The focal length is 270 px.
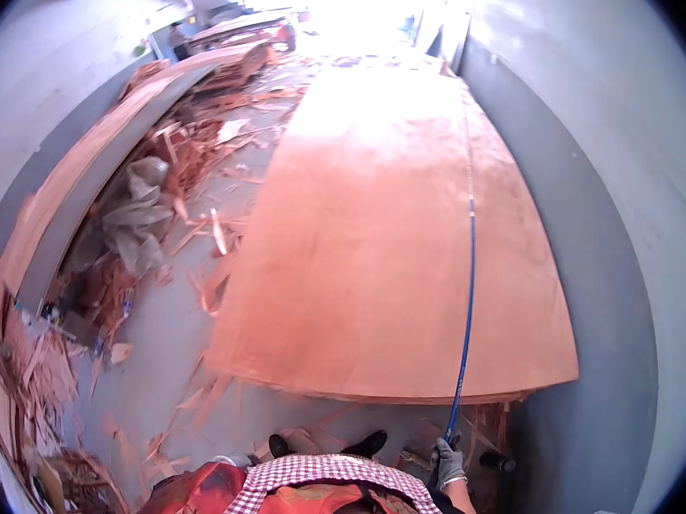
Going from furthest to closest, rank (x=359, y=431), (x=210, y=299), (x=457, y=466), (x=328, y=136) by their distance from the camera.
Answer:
(x=210, y=299), (x=328, y=136), (x=359, y=431), (x=457, y=466)

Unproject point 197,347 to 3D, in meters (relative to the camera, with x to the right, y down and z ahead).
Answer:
(-0.815, 0.509, 1.264)

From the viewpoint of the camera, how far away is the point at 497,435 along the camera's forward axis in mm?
1005

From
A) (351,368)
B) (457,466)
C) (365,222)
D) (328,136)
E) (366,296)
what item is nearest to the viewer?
(457,466)

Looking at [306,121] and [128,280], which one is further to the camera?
[128,280]

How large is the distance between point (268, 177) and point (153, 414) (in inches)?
62.40

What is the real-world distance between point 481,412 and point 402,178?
129.8 cm

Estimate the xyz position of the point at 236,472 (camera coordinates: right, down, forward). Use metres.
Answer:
(-0.118, 0.242, 0.205)

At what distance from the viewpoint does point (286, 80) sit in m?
3.343

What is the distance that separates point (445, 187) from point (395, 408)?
3.555 feet

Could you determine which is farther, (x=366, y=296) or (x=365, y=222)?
(x=365, y=222)

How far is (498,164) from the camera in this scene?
3.900 ft

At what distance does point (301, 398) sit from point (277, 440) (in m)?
0.293

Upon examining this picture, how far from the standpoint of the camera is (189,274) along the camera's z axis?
161.9 cm

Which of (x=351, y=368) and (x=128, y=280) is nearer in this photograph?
(x=351, y=368)

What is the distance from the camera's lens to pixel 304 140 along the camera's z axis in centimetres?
127.5

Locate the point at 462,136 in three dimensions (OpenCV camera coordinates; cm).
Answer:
(69.4, -69.5, 130.8)

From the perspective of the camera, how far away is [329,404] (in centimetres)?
113.4

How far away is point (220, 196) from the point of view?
194.8 cm

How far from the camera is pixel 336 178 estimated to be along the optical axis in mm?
1127

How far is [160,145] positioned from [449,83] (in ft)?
8.718

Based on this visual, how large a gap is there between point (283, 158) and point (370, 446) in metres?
1.435

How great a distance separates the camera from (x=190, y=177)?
1.890 meters
